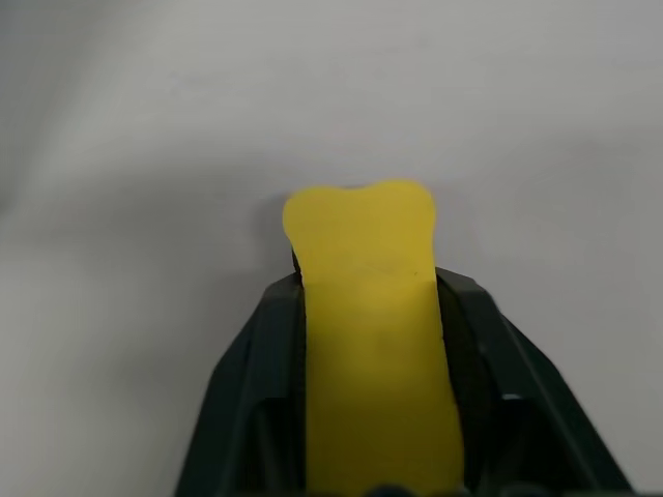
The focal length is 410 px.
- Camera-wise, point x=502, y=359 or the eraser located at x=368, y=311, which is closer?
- Point x=502, y=359.
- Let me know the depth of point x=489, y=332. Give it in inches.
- 2.6 in.
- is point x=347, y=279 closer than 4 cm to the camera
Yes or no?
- No.
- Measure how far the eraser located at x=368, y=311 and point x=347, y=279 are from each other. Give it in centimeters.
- 0.8 cm.
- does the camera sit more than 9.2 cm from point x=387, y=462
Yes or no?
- No.
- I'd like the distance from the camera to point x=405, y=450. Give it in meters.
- 0.071 m.
